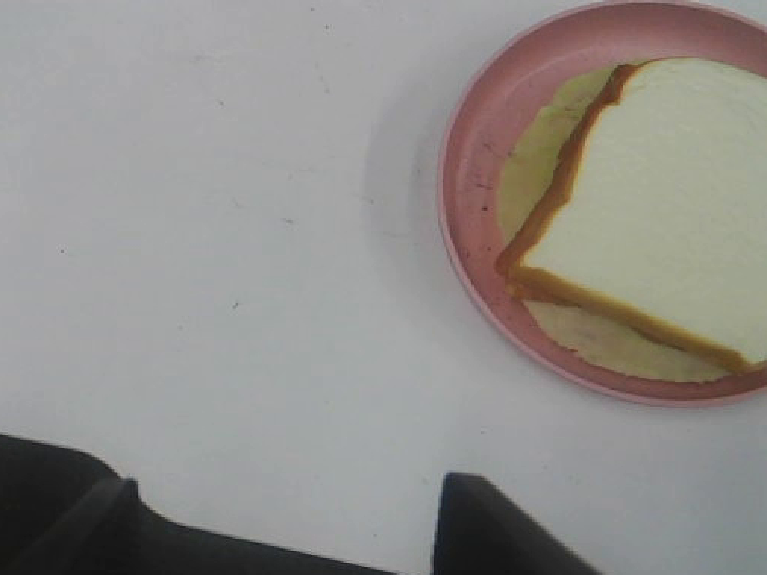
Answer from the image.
TCP correction for the sandwich @ (658, 205) - right: 16.9cm / up: 0.6cm
claw alignment to the round pink plate @ (469, 184) - right: 10.1cm / up: 0.5cm
camera depth of the sandwich @ (658, 205) - 33.8cm
TCP advance needed to reach the round pink plate @ (469, 184) - 29.5cm
